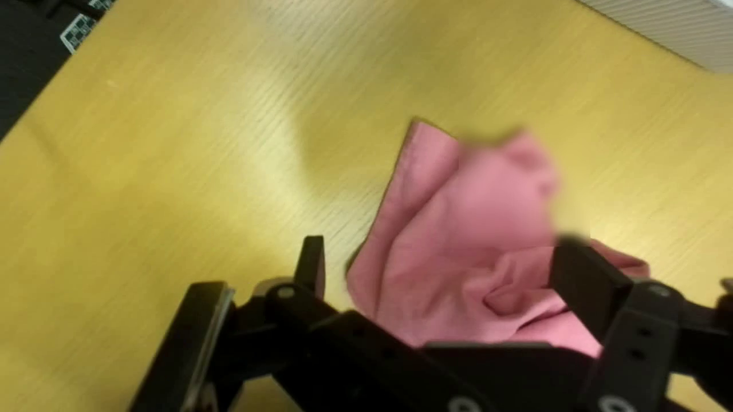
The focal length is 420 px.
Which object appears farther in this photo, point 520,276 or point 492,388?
point 520,276

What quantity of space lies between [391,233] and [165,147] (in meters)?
0.187

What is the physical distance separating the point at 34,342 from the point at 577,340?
16.24 inches

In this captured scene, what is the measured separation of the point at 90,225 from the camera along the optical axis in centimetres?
32.8

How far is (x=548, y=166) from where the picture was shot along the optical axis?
345mm

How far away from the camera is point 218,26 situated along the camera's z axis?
30.2cm

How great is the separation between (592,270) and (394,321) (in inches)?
6.56

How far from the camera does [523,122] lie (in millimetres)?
336

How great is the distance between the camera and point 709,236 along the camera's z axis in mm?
371

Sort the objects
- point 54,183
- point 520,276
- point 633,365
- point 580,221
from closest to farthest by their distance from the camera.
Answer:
point 633,365 → point 520,276 → point 54,183 → point 580,221

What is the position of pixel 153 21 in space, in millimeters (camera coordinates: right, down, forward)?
(-151, -132, 298)

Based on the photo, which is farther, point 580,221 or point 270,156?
point 580,221

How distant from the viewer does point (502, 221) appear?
0.321m

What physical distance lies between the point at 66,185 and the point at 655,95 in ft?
1.537

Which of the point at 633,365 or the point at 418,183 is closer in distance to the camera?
the point at 633,365

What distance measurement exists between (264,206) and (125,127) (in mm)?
117

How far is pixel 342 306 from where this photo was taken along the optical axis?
0.362 meters

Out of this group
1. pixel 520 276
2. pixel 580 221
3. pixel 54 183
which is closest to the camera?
pixel 520 276

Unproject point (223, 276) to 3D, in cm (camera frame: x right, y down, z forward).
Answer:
(-11.7, 5.7, 34.7)

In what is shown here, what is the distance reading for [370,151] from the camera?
0.333 metres

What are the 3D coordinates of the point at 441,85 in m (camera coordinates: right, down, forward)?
(0.059, -0.094, 0.325)

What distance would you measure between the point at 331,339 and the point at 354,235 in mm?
259

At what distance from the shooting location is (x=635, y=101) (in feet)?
1.114
